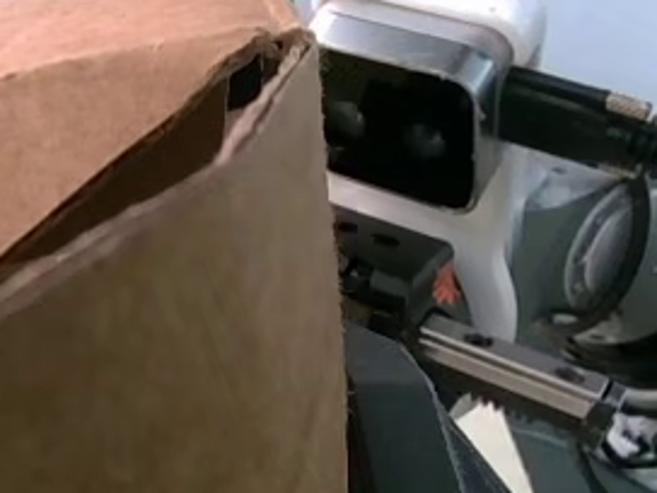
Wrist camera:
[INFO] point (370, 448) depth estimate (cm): 7.2
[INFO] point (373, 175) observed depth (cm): 20.5
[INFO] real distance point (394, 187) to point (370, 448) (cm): 13.7
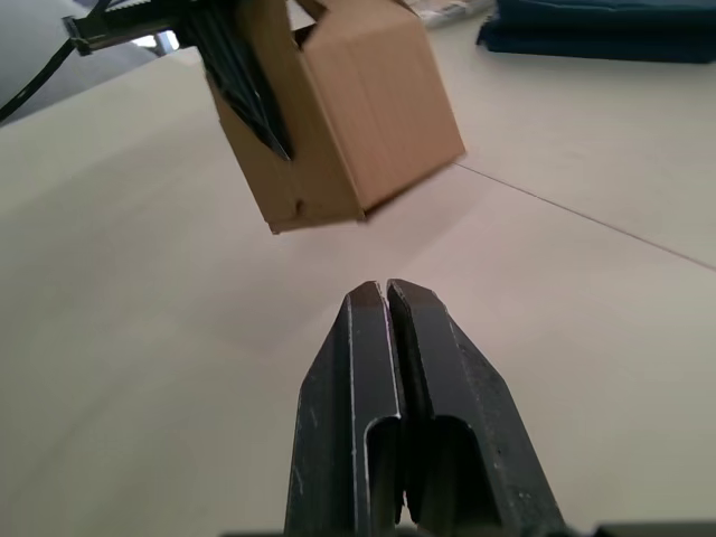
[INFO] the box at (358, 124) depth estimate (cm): 17.4
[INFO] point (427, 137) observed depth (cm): 19.7
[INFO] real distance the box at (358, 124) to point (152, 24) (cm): 9.9
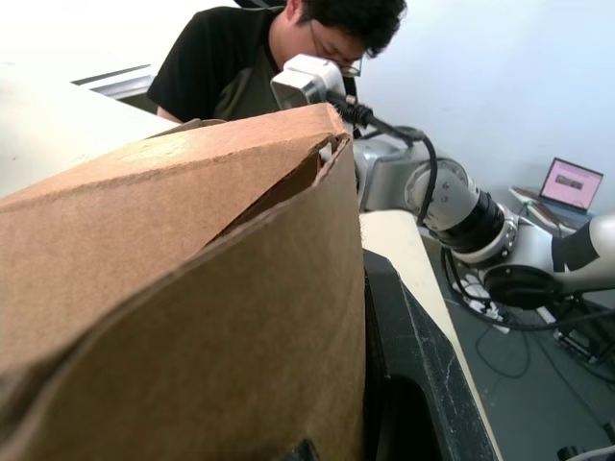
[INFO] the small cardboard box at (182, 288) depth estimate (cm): 4.6
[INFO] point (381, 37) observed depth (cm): 80.6
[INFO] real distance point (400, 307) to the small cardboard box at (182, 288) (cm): 4.0
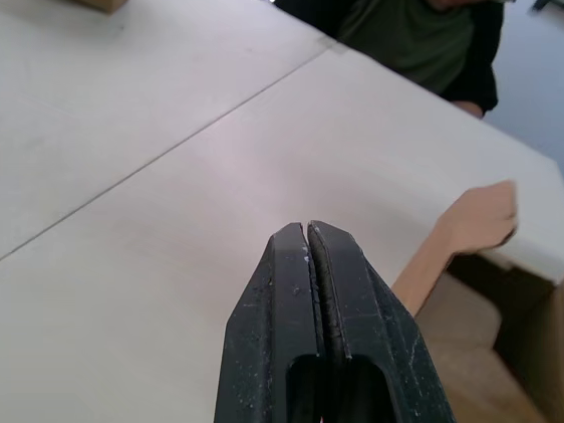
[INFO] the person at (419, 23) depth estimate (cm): 86.9
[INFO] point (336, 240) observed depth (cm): 8.1
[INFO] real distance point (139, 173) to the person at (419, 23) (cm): 81.4
